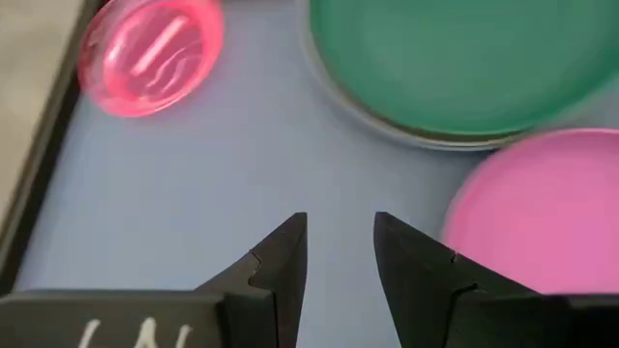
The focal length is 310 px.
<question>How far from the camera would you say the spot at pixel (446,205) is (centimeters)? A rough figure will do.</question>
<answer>24 centimeters.</answer>
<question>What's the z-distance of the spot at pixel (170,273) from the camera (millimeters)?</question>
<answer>265 millimeters.</answer>
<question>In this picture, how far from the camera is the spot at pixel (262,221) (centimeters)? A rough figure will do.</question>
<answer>26 centimeters.</answer>
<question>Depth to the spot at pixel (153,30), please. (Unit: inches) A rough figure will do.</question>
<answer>13 inches.</answer>
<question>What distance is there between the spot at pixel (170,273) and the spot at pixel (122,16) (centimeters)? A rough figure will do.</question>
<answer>29 centimeters.</answer>
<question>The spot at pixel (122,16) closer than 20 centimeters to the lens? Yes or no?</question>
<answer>No.</answer>
